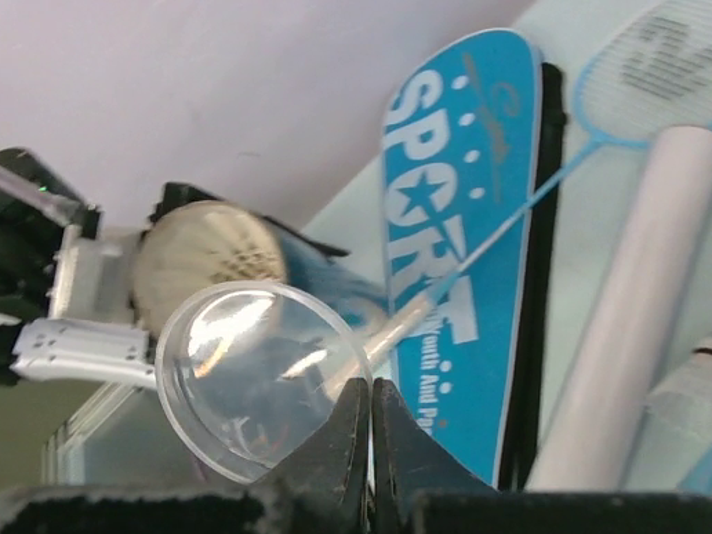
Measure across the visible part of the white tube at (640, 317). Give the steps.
Actual span ≈ 6.0 cm
Edges: (598, 302), (670, 328)
Apparent span = √((670 − 598)² + (328 − 302)²) = 77 px
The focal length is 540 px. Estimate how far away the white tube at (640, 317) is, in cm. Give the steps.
Depth = focal length × actual span ÷ apparent span = 540 × 6.0 ÷ 77 = 42.1 cm
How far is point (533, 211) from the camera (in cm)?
59.2
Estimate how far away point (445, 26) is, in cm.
78.6
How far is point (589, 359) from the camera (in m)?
0.452
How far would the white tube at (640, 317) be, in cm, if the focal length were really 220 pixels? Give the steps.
Depth = focal length × actual span ÷ apparent span = 220 × 6.0 ÷ 77 = 17.1 cm
